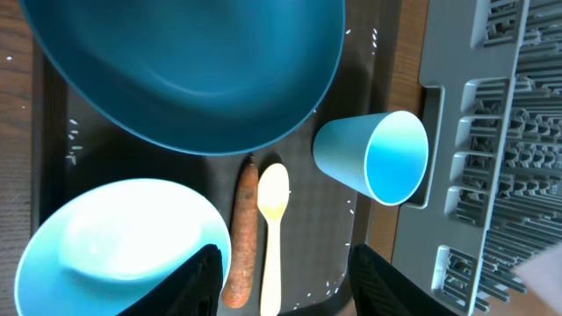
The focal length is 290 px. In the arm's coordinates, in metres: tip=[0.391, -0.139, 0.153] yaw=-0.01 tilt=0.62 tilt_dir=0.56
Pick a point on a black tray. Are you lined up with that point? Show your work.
Black tray: pixel (118, 157)
Going straight down, the gripper lands at: (194, 188)
Gap right in the picture: about -0.043 m
Gap up in the picture: about 0.019 m
Picture right, in the arm's axes = (cos(yaw), sin(yaw)) = (cos(-0.01), sin(-0.01)) = (1.000, -0.010)
Picture up, in the arm's axes = (-sin(yaw), cos(yaw)) = (0.010, 1.000)
Move = gap right * picture right + gap up * picture up = -0.043 * (1.000, -0.010) + 0.019 * (0.010, 1.000) = (-0.043, 0.019) m
Target = tip + move = (0.391, -0.139) + (-0.043, 0.019) = (0.348, -0.120) m
Length of the move = sqrt((-0.043)^2 + 0.019^2) = 0.047 m
Lined up (within 0.02 m)? 0.047 >= 0.02, so no
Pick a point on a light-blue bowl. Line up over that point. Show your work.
Light-blue bowl: pixel (124, 233)
Going straight down, the gripper lands at: (194, 188)
Gap right in the picture: about -0.044 m
Gap up in the picture: about -0.038 m
Picture right, in the arm's axes = (cos(yaw), sin(yaw)) = (cos(-0.01), sin(-0.01)) = (1.000, -0.010)
Picture up, in the arm's axes = (-sin(yaw), cos(yaw)) = (0.010, 1.000)
Move = gap right * picture right + gap up * picture up = -0.044 * (1.000, -0.010) + (-0.038) * (0.010, 1.000) = (-0.044, -0.038) m
Target = tip + move = (0.391, -0.139) + (-0.044, -0.038) = (0.347, -0.177) m
Length of the move = sqrt((-0.044)^2 + (-0.038)^2) = 0.058 m
Lined up to begin with (within 0.02 m)? 0.058 >= 0.02, so no
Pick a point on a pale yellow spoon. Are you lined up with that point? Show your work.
Pale yellow spoon: pixel (274, 180)
Going straight down, the gripper lands at: (194, 188)
Gap right in the picture: about 0.078 m
Gap up in the picture: about -0.007 m (measured in the arm's xy plane; from this camera angle, the point appears above the landing spot)
Picture right, in the arm's axes = (cos(yaw), sin(yaw)) = (cos(-0.01), sin(-0.01)) = (1.000, -0.010)
Picture up, in the arm's axes = (-sin(yaw), cos(yaw)) = (0.010, 1.000)
Move = gap right * picture right + gap up * picture up = 0.078 * (1.000, -0.010) + (-0.007) * (0.010, 1.000) = (0.078, -0.008) m
Target = tip + move = (0.391, -0.139) + (0.078, -0.008) = (0.469, -0.147) m
Length of the move = sqrt(0.078^2 + (-0.008)^2) = 0.078 m
Lined up (within 0.02 m)? 0.078 >= 0.02, so no
